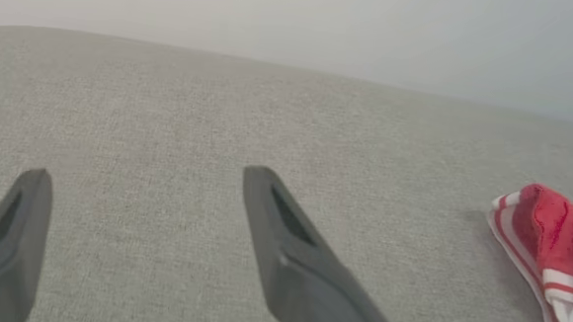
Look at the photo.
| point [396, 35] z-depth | 72.6 cm |
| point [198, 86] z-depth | 39.8 cm |
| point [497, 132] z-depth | 42.6 cm |
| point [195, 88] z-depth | 39.4 cm |
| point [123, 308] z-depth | 22.8 cm |
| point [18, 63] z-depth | 37.4 cm |
